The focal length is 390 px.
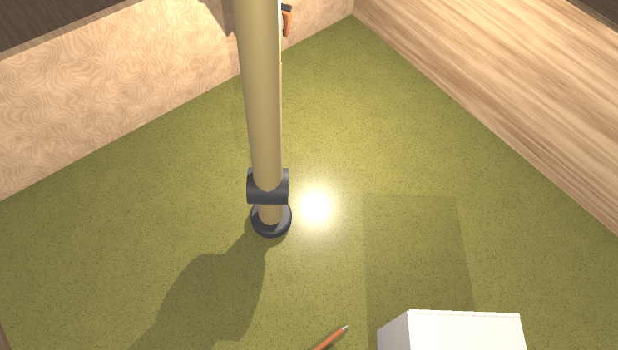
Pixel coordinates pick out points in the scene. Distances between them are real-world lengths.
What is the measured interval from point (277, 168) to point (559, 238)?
2.286ft

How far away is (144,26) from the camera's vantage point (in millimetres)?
808

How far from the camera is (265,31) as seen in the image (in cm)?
44.2

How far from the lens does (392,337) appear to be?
2.222 feet

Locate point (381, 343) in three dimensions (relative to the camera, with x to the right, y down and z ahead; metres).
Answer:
(0.138, 0.323, 0.753)

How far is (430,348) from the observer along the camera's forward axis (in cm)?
57.4

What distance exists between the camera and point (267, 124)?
56.9cm

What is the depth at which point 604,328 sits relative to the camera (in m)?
0.825

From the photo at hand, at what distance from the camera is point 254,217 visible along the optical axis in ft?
2.840

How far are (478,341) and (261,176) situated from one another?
1.388 feet

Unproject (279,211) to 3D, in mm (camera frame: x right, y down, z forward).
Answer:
(-62, 76, 818)

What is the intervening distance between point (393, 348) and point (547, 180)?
2.048 ft

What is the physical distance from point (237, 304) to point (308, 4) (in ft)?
2.634

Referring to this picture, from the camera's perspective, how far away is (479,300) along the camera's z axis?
83.9 centimetres

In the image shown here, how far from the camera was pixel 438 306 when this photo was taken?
2.719 ft

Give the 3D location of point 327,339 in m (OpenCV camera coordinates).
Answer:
(0.035, 0.326, 0.776)

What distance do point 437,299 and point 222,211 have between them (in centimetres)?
51.1
